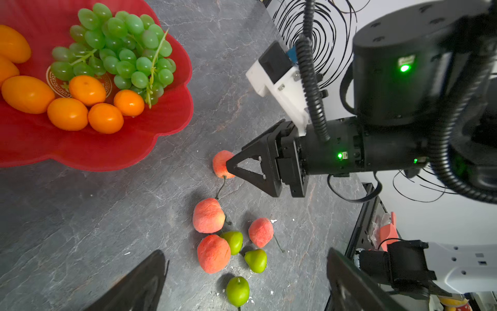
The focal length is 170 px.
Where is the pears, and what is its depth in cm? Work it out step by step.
Location: (237, 291)
Edge pixels: (225, 291), (249, 291)
Span in the image = 249 - 225 = 24 px
Actual span ≈ 3.2 cm
Distance from the camera = focal length * actual span / span in the image = 170 * 3.2 / 24 = 22.7 cm
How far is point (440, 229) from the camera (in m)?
0.553
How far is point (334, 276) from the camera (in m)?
0.085
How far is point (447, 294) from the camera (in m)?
0.296
